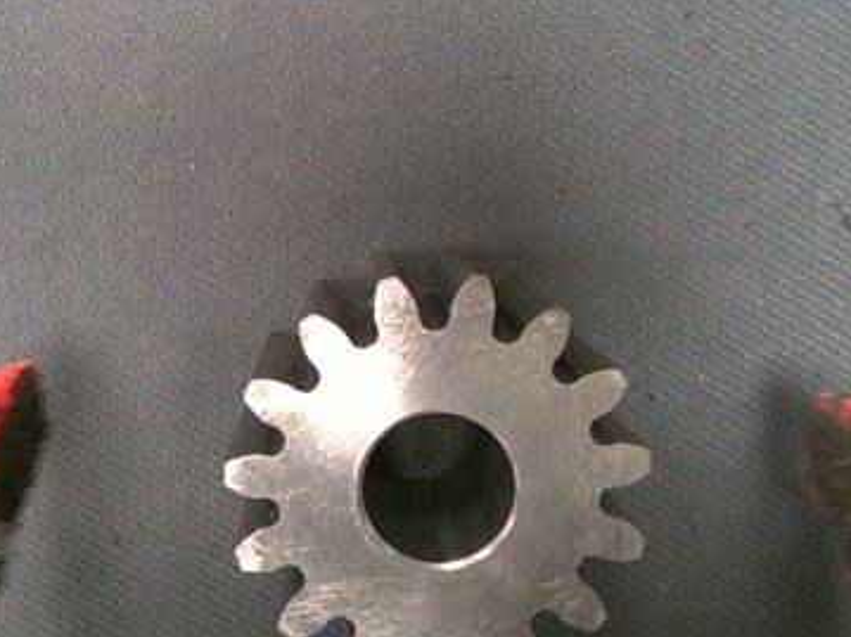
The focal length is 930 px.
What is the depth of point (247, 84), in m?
0.12
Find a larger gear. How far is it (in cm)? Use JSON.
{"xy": [439, 564], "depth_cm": 9.3}
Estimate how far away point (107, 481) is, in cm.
11.8
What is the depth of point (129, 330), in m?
0.12
